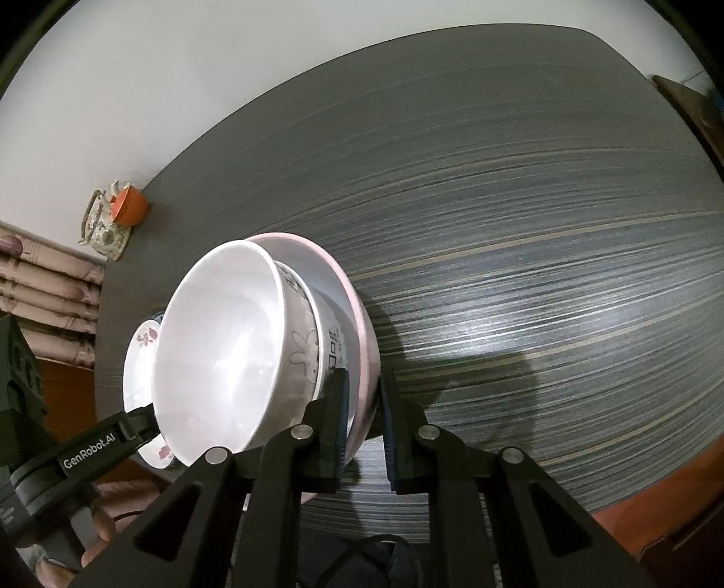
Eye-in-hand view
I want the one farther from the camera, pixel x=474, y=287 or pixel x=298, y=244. pixel x=474, y=287
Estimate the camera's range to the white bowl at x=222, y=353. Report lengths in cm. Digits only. 16.1
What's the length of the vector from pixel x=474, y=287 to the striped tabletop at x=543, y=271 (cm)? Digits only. 5.6
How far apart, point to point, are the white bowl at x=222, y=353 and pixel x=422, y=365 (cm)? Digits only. 13.8
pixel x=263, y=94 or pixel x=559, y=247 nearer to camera pixel x=559, y=247
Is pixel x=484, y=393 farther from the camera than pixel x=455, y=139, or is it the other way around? pixel x=455, y=139
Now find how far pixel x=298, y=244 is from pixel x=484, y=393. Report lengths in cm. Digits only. 15.5
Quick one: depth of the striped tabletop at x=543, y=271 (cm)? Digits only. 17.3
